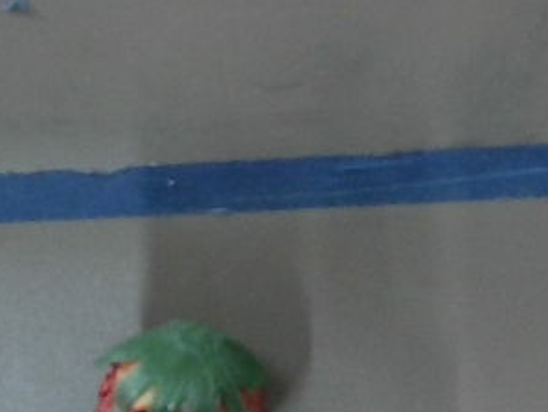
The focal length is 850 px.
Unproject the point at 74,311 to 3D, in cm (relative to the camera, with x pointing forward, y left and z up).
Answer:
(17.0, 4.0, -2.1)

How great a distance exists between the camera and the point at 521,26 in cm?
15.5

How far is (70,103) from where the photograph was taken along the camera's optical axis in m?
0.162

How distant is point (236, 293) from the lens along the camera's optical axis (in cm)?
16.7

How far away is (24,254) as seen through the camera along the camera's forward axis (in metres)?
0.168

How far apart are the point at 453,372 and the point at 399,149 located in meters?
0.044

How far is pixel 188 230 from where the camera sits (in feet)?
0.542

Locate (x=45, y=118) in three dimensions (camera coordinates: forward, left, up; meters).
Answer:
(0.163, 0.044, 0.017)

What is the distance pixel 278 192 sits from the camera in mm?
163

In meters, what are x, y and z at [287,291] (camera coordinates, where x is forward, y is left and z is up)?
(0.166, -0.003, -0.016)

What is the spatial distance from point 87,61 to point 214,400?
6.7 cm

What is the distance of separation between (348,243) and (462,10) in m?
0.048

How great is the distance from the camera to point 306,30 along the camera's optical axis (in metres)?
0.157

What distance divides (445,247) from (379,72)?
0.116ft

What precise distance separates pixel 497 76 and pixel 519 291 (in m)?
0.041

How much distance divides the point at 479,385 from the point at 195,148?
7.1 cm

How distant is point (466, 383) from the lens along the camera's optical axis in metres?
0.167

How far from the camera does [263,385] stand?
0.519ft
